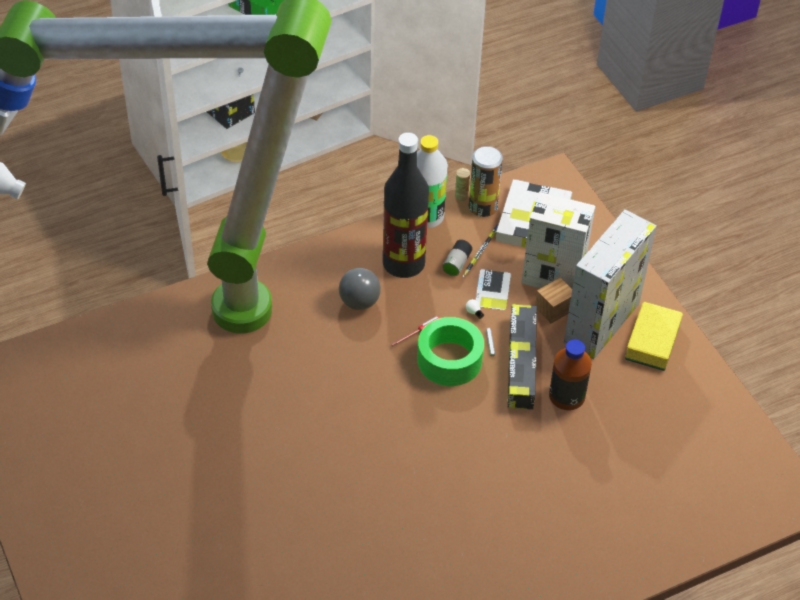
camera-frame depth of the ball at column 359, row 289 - 2.64 m
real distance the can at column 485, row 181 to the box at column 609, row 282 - 0.38 m
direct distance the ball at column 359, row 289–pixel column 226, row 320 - 0.23 m
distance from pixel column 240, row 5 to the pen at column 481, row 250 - 1.10 m
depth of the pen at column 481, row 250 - 2.78 m
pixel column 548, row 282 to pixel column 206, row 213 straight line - 1.30 m
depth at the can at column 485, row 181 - 2.77 m
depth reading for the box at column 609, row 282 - 2.49 m
